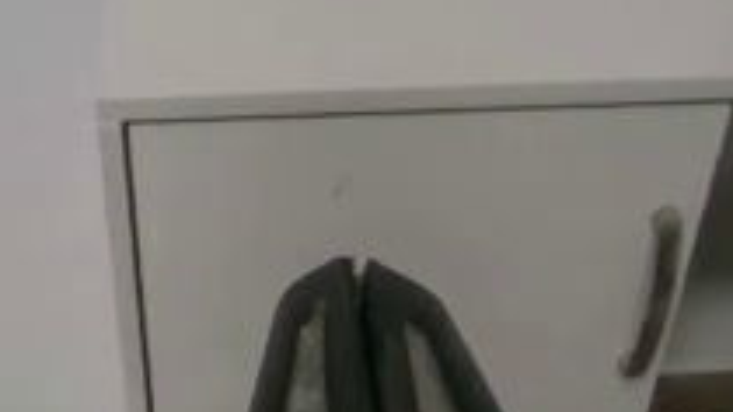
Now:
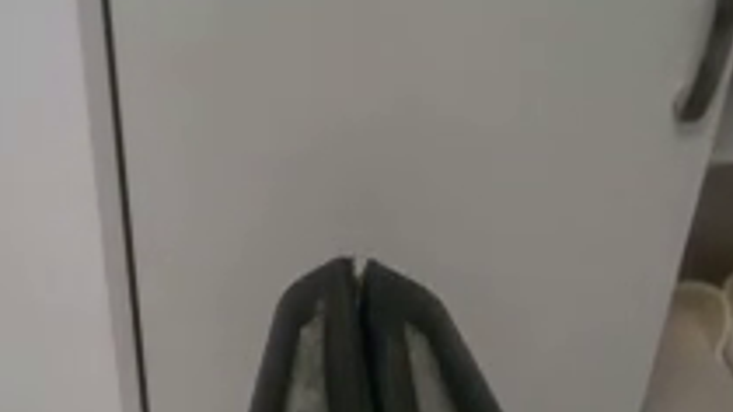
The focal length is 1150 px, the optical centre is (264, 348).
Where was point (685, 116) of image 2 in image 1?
[630, 373]
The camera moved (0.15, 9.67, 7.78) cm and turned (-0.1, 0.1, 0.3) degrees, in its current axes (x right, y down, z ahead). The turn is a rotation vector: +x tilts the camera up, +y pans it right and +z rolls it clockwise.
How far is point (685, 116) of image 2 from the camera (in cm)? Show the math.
In image 1: (630, 373)
Lens distortion: small
With the camera's turn undone = (630, 373) rotated by (0.1, -0.1, -0.3) degrees = (628, 369)
Parallax in y = 369 - 116 = 253 px
Pixels from centre = 369 - 348 = 21 px
Depth = (focal length * move down - pixels from centre * move ahead) / parallax = (1150 * 9.67 - 21 * 7.78) / 253 = (11120.5 - 163.38) / 253 = 10957.12 / 253 = 43.3 cm
